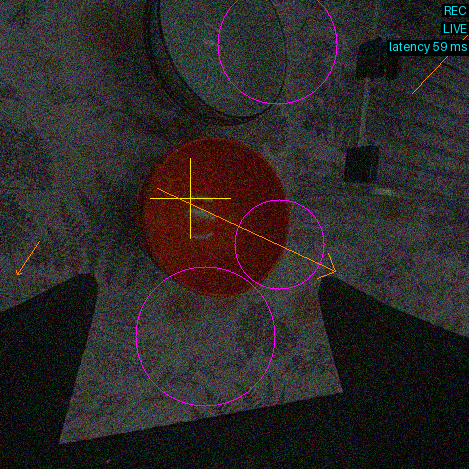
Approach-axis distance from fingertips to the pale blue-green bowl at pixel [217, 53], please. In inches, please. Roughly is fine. Approximately 9 in.
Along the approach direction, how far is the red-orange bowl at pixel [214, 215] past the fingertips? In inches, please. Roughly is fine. Approximately 5 in.
